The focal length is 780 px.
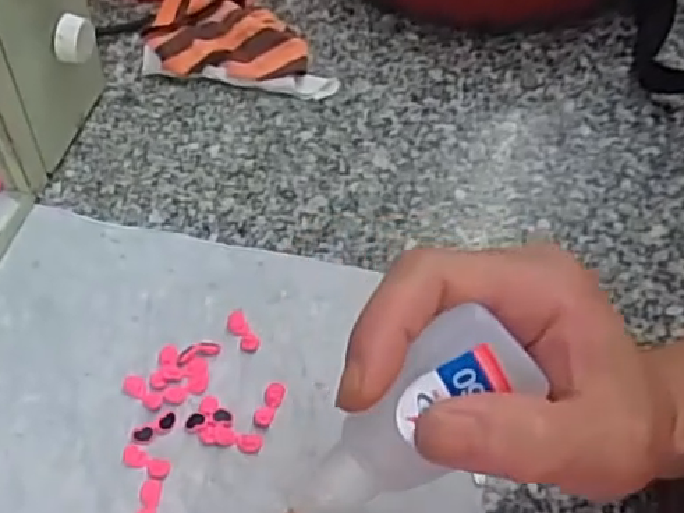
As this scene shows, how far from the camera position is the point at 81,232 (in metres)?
0.44

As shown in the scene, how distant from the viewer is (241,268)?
44.0 cm

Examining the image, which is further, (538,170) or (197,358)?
(538,170)

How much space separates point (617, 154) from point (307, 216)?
186 mm

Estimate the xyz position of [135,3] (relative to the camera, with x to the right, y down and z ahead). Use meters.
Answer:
(-0.152, -0.185, 0.569)

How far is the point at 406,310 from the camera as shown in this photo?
212 millimetres

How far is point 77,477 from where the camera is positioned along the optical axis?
1.167 feet

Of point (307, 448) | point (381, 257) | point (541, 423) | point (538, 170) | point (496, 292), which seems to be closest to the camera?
point (541, 423)

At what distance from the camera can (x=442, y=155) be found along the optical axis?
50.2 centimetres

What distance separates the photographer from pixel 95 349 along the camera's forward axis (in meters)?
0.40

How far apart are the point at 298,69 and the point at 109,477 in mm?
288

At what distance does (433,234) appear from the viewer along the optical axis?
0.47 metres

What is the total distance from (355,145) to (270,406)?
187 millimetres

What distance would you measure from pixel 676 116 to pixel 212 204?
0.28 metres

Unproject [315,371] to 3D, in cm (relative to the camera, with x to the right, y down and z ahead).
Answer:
(-1.5, 5.9, 40.6)

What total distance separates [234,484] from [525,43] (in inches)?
14.01

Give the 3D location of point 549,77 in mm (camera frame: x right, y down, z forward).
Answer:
(125, -111, 547)

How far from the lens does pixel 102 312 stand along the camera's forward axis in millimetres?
411

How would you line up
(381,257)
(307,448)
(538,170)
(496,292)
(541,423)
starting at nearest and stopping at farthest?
(541,423) < (496,292) < (307,448) < (381,257) < (538,170)

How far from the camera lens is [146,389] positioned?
1.268 ft

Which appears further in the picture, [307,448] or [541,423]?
[307,448]

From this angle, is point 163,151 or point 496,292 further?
point 163,151

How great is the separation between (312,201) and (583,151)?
0.16m
